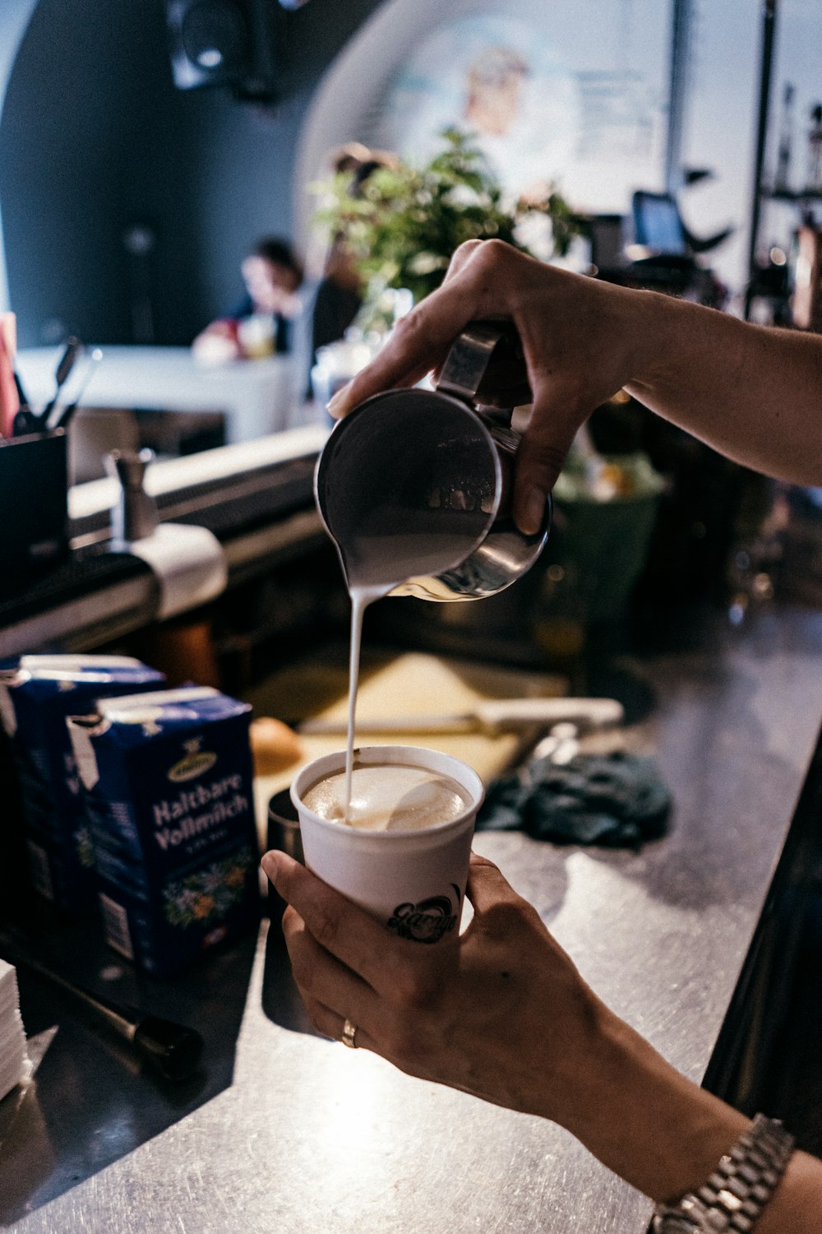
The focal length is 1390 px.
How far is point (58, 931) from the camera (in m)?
0.88
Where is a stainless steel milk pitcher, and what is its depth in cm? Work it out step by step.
Position in the image: (432, 481)
Opposite edges: (399, 595), (479, 323)
Size in the image = sqrt((479 - 399)^2 + (595 - 323)^2) = 284 px
Actual size ≈ 14.0 cm
Distance from the camera = focal length * actual size / size in the image = 1390 * 14.0 / 284 = 68.5 cm
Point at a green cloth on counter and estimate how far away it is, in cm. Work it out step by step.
Position in the image: (580, 802)
Opposite edges: (482, 804), (669, 800)
Size in the image = sqrt((669 - 482)^2 + (804 - 800)^2) = 187 px
Actual size ≈ 14.0 cm
Distance from the camera = focal length * actual size / size in the image = 1390 * 14.0 / 187 = 104.1 cm
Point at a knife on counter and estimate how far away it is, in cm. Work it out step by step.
Position in the image: (484, 718)
Opposite edges: (297, 728), (622, 708)
Size in the image = sqrt((622 - 297)^2 + (728 - 708)^2) = 326 px
Actual size ≈ 28.2 cm
Distance from the camera = focal length * actual size / size in the image = 1390 * 28.2 / 326 = 120.2 cm
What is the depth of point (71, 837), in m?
0.86
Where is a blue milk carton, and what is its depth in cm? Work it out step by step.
Position in the image: (170, 822)
Opposite edges: (160, 691), (180, 967)
Size in the image = sqrt((180 - 160)^2 + (967 - 691)^2) = 277 px
Actual size ≈ 16.5 cm
Distance from the camera = focal length * actual size / size in the image = 1390 * 16.5 / 277 = 82.8 cm
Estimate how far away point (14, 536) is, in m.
0.97
